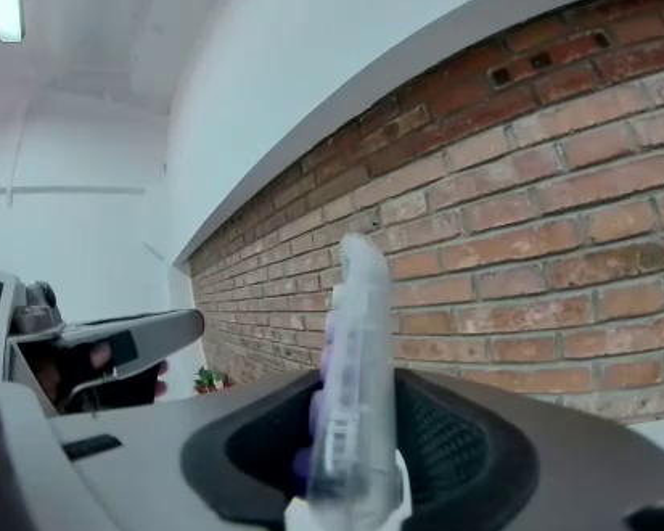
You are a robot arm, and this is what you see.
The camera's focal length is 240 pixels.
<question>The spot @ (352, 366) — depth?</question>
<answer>9.4 cm.</answer>
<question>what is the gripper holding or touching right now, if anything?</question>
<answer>nothing that I can see</answer>
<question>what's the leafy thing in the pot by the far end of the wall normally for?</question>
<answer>It looks like a potted plant, normally kept for decoration.</answer>
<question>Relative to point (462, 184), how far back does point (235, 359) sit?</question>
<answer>92.5 cm.</answer>
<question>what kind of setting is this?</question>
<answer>It's an indoor room with white walls and a stretch of exposed brick.</answer>
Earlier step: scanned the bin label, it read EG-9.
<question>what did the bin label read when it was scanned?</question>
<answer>EG-9</answer>
